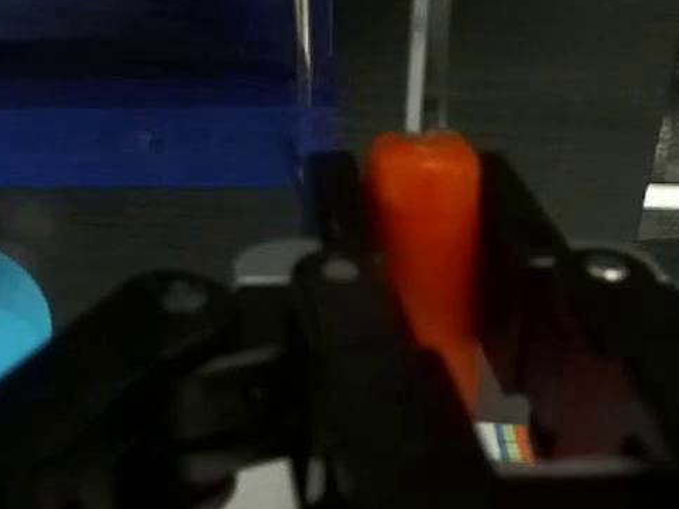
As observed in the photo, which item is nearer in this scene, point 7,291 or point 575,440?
point 575,440

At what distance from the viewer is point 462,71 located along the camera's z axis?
396 mm

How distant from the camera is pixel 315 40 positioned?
36.8 cm

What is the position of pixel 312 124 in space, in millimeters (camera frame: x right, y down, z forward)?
(-9, -40, 317)

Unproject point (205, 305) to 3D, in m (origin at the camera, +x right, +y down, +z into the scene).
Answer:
(-0.016, 0.006, 0.123)

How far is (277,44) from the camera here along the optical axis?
0.376 metres

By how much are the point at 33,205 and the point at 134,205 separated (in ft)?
0.141

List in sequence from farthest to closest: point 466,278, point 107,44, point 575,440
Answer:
point 107,44 > point 466,278 > point 575,440

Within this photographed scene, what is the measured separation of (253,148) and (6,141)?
78mm

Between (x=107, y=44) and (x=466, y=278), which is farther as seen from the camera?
(x=107, y=44)

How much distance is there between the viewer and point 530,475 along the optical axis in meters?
0.102

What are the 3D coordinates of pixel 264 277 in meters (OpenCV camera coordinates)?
(-0.010, 0.003, 0.136)

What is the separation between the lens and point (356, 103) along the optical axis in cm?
40.1

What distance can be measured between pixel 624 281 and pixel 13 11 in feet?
0.992

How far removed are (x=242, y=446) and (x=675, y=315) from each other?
0.053 m

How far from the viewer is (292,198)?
0.420 metres

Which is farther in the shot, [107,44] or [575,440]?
[107,44]

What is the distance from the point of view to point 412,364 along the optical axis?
0.107m

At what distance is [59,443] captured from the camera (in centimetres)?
9.9

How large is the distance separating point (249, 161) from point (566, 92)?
0.472 ft

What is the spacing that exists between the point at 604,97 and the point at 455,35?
6.3cm

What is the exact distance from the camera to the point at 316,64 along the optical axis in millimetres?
368

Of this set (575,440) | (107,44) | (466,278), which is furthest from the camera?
(107,44)
